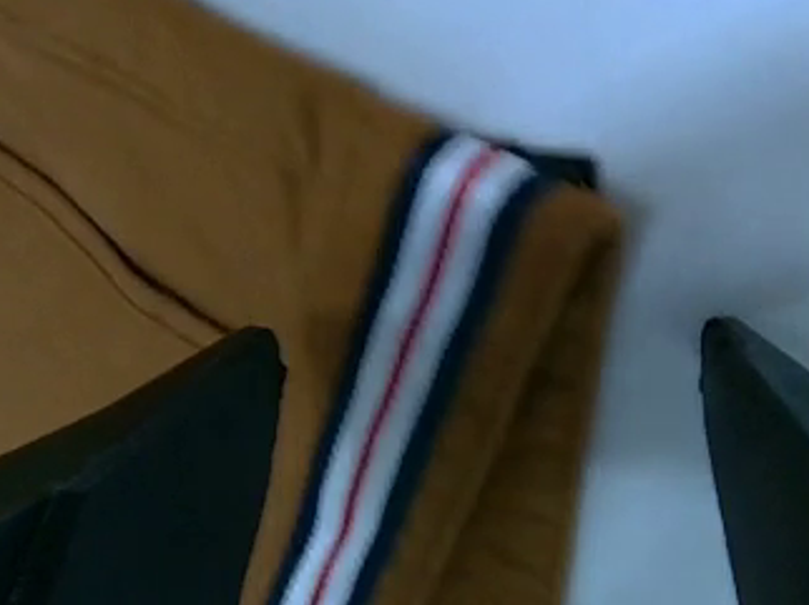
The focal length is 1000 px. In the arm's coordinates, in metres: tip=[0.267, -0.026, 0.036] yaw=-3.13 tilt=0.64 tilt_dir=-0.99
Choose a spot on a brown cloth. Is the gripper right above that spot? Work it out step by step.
Brown cloth: at (13, 176)
Where the gripper would land: (509, 323)
Gap right in the image ≈ -0.101 m
Gap up in the image ≈ 0.014 m
Image right, in the arm's axes = (cos(yaw), sin(yaw)) = (cos(-3.13), sin(-3.13)) = (-1.000, -0.012)
Image up, in the arm's axes = (-sin(yaw), cos(yaw)) = (0.012, -1.000)
Move = gap right · image right + gap up · image up = -0.101 · (-1.000, -0.012) + 0.014 · (0.012, -1.000) = (0.101, -0.013) m
New position = tip + move = (0.267, -0.026) + (0.101, -0.013) = (0.368, -0.039) m
Distance to move = √(0.101² + (-0.013)²) = 0.102 m
Lined up (within 0.02 m)? 0.102 ≥ 0.02, so no
